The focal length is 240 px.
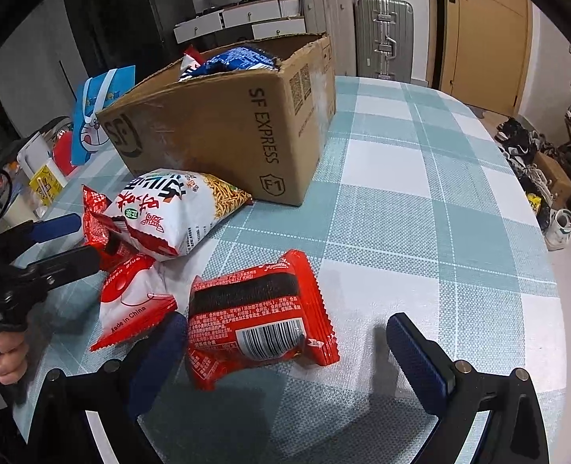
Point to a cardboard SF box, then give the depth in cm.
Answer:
[228, 132], 14.2 cm

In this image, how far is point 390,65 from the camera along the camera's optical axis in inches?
44.55

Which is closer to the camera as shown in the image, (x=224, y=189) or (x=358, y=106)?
(x=224, y=189)

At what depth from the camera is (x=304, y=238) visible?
16.2 cm

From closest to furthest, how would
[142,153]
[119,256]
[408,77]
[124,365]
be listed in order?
1. [124,365]
2. [119,256]
3. [142,153]
4. [408,77]

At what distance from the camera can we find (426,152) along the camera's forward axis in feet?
0.693

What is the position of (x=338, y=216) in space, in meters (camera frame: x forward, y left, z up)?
(0.171, -0.038, 0.011)

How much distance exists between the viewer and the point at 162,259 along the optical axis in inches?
5.05

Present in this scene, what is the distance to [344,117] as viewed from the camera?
0.269 m

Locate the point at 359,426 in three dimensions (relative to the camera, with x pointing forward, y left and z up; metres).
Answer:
(0.086, -0.036, -0.093)

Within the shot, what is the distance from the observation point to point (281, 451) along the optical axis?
0.269 feet

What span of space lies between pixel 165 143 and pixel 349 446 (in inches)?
9.19

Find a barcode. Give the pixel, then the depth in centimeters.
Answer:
[271,340], 9.6 centimeters

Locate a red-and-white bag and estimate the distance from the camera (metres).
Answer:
(132, 298), 0.112 metres

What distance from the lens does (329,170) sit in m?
0.204

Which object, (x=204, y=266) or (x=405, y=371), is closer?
(x=405, y=371)

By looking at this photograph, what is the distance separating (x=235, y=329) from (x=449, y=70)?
2075 millimetres

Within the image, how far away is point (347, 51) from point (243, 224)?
155.6 cm

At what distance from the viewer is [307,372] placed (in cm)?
10.9

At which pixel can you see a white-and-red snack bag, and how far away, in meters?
(172, 215), 0.119 meters

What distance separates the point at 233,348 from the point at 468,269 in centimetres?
15.2
